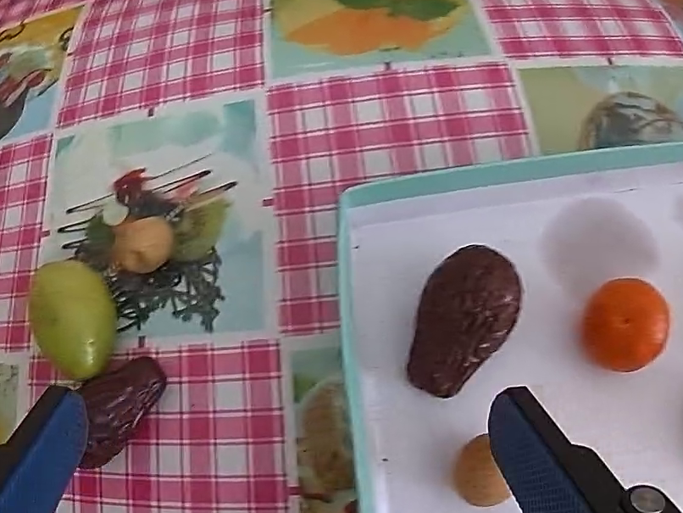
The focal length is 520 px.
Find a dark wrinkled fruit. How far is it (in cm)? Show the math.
Position in the image: (472, 294)
Edge pixels: (426, 391), (496, 251)
Size in the image = sqrt((496 - 426)^2 + (391 - 251)^2) = 157 px
Real size: about 5.5 cm
Distance = focal length * real size / size in the image = 520 * 5.5 / 157 = 18.2 cm
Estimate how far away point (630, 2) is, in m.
0.24
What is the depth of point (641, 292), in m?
0.16
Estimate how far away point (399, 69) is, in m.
0.24
